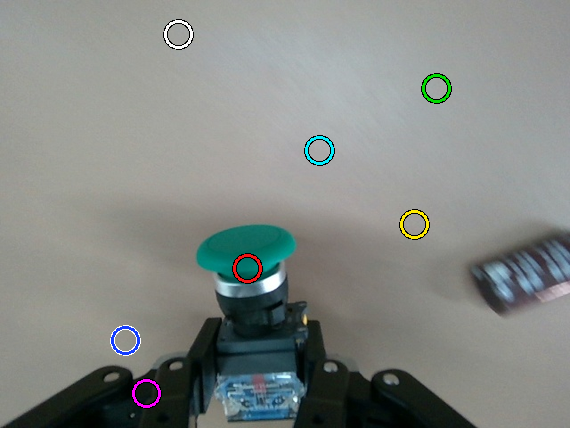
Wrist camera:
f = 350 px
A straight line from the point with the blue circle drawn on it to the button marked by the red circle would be 13.9 cm long.
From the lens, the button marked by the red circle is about 12.4 cm away.
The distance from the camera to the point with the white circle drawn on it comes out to 18.6 cm.
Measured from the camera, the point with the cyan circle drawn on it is 19.4 cm away.
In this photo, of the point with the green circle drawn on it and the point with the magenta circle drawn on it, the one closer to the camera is the point with the magenta circle drawn on it.
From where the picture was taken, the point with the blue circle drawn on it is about 21.5 cm away.
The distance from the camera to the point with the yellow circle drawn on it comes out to 19.9 cm.
